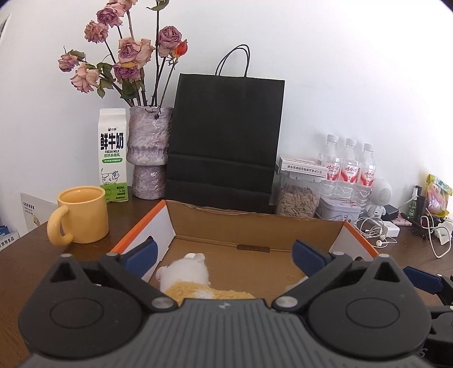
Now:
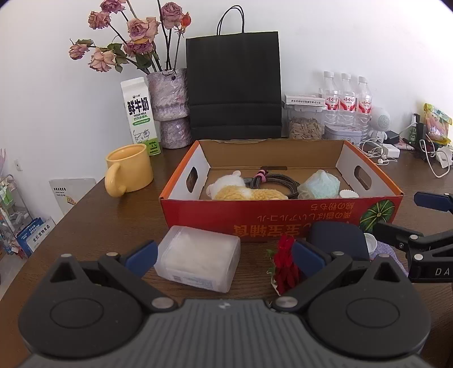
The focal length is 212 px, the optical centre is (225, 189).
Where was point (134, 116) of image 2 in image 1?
[105, 152]
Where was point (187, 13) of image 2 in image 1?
[185, 41]
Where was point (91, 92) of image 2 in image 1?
[76, 112]
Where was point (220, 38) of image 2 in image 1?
[219, 79]
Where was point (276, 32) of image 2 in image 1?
[282, 82]
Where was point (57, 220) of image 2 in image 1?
[23, 236]
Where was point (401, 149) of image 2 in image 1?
[399, 226]
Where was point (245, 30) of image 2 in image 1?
[248, 74]
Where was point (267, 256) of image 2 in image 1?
out of view
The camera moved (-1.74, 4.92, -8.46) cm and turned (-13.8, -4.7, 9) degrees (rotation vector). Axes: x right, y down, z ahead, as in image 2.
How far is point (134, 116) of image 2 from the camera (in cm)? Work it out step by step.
Match in image 1: (105, 152)
Lens distortion: too large to triangulate
Depth by eye: about 51.8 cm
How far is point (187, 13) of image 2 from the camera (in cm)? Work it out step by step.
Match in image 1: (185, 41)
Lens distortion: too large to triangulate
Depth by eye: about 34.3 cm
